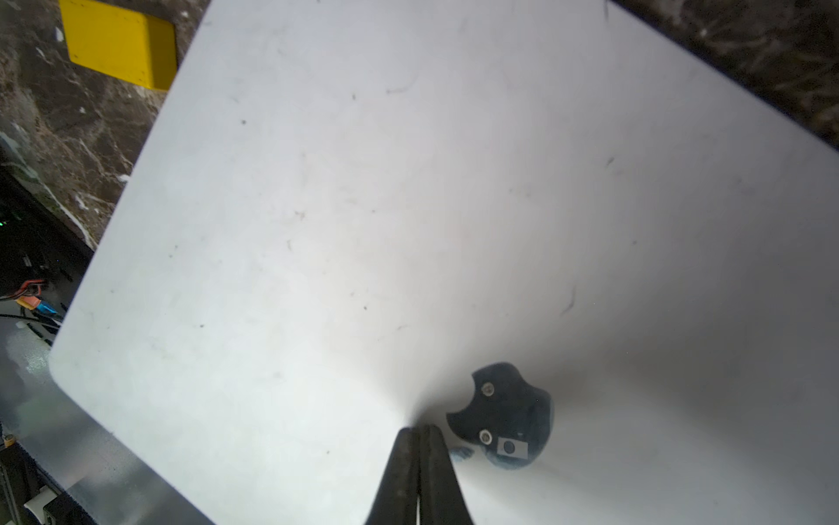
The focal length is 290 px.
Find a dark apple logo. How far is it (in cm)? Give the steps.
Location: (503, 414)
Opposite edges: (474, 393), (545, 446)
Apparent size = sqrt((545 - 474)^2 + (446 - 393)^2) = 89 px
True size: about 3.1 cm
Depth = focal length * true size / apparent size = 290 * 3.1 / 89 = 10.1 cm
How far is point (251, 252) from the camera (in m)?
0.10
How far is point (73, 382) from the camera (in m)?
0.12
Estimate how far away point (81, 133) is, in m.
0.19
